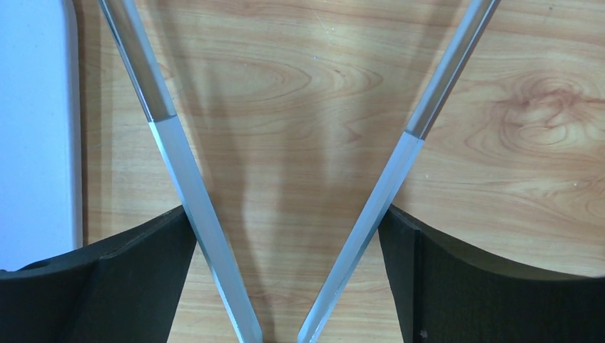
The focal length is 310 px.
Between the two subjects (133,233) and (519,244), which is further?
(519,244)

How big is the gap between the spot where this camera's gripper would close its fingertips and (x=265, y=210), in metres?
0.011

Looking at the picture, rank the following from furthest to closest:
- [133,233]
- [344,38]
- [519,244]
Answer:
[519,244], [344,38], [133,233]

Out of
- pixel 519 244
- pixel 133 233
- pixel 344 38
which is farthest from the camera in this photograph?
pixel 519 244

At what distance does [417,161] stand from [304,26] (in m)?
0.080

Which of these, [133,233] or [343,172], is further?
[343,172]

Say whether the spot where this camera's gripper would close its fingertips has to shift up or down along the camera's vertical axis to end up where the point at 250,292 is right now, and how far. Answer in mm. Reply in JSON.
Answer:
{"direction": "down", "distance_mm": 46}

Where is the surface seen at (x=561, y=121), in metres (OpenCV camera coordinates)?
(0.120, -0.022, 0.139)

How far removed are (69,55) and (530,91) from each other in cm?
20.4

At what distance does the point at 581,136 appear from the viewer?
0.141m

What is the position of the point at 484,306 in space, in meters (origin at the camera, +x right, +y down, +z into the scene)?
(0.039, 0.029, 0.064)

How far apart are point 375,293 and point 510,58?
0.129 metres

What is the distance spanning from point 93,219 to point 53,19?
0.092 m

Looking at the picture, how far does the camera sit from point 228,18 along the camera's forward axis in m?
0.130

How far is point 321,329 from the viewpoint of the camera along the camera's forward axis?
163 mm

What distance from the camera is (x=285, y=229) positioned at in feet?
0.506

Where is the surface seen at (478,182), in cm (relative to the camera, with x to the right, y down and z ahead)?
(8.6, 0.6, 14.7)

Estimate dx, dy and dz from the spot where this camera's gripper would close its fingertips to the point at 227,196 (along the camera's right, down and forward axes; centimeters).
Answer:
(-2.9, -0.6, 0.1)

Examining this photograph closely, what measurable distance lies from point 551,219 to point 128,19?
8.37 inches

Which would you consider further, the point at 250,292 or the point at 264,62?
the point at 250,292

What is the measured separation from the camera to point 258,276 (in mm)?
161

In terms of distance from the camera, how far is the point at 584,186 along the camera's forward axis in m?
0.147

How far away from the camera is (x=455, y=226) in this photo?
153 millimetres

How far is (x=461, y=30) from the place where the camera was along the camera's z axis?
0.130 m

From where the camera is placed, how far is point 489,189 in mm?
148

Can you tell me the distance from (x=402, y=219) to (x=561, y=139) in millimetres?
91

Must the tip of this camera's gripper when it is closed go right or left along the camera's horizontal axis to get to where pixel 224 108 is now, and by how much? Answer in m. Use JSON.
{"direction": "left", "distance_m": 0.028}
